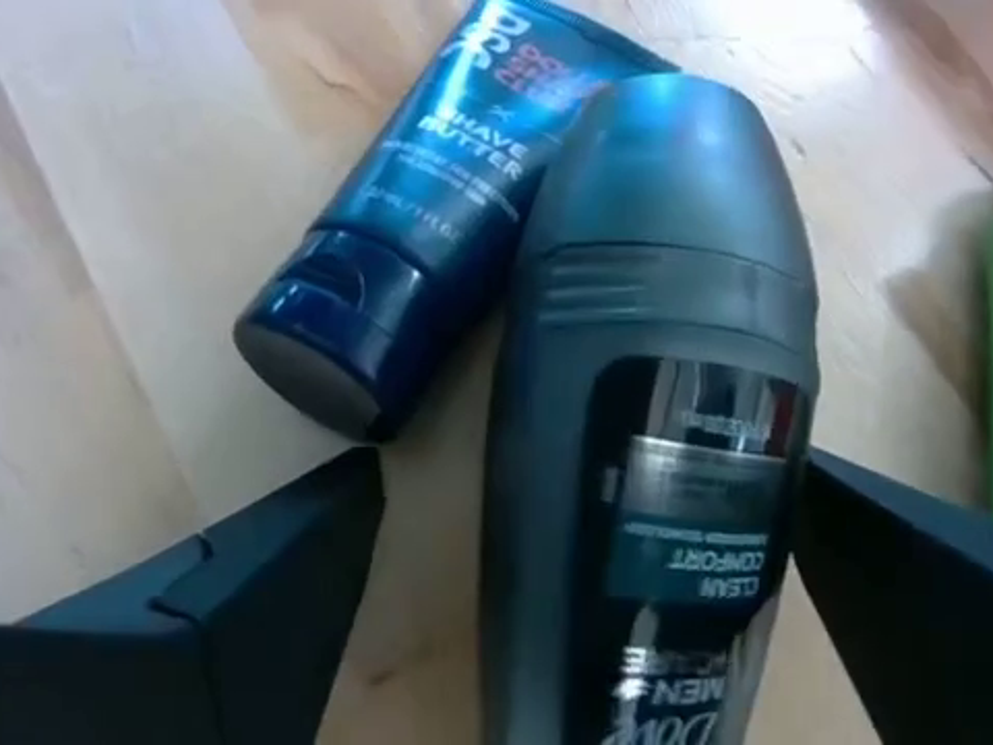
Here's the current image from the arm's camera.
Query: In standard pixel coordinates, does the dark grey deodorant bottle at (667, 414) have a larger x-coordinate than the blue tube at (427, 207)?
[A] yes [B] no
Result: A
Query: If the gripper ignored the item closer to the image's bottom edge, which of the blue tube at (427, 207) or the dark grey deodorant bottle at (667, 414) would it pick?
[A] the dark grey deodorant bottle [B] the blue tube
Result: B
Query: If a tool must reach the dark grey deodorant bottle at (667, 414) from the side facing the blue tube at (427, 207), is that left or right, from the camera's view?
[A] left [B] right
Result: A
